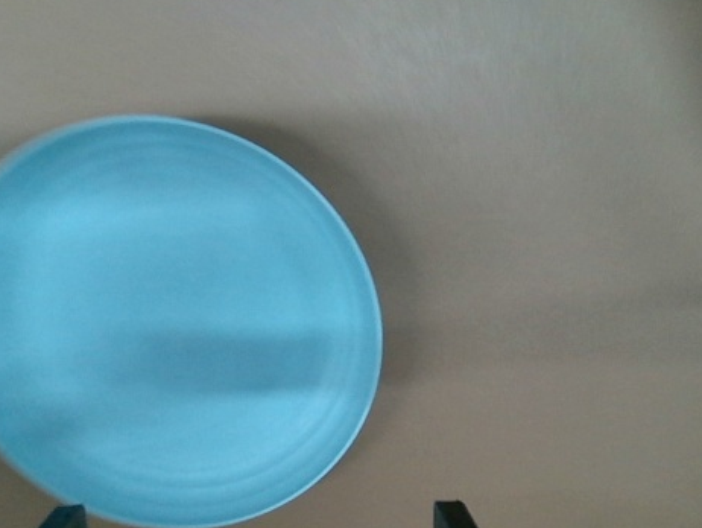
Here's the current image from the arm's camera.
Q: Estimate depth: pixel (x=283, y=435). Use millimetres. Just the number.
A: 287
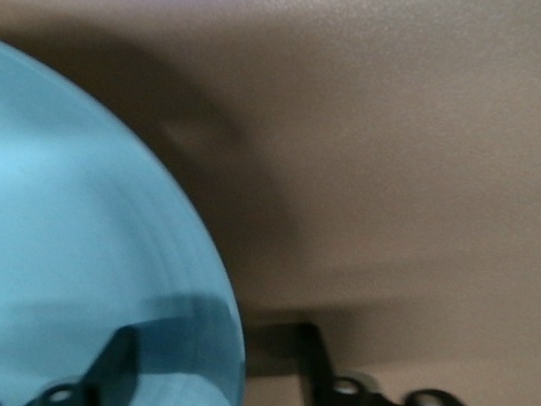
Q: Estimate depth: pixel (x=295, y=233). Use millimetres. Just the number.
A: 137
